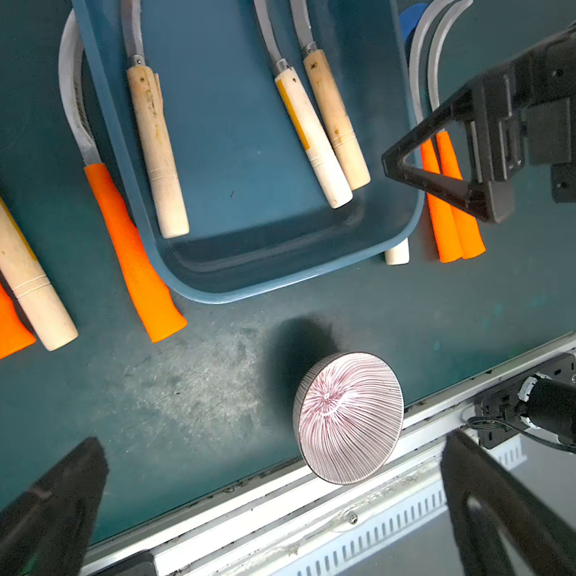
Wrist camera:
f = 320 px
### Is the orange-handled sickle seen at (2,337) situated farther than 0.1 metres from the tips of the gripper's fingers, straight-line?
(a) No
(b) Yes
b

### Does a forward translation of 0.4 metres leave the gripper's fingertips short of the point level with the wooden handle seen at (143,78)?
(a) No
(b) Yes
a

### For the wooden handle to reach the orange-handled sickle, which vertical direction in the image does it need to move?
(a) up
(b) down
b

